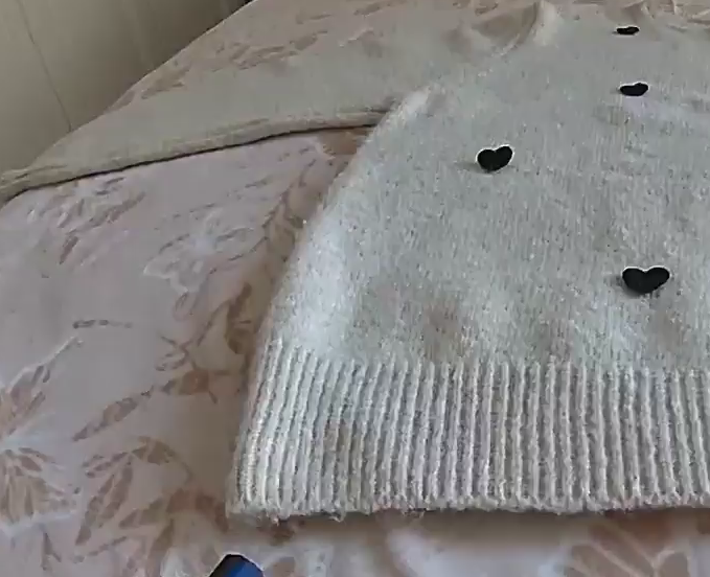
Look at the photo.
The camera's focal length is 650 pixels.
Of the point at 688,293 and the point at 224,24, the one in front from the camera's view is the point at 688,293.
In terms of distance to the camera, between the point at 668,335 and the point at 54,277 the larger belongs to the point at 54,277.
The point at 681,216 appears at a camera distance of 0.277 meters.
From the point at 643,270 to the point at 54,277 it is 0.357 meters.
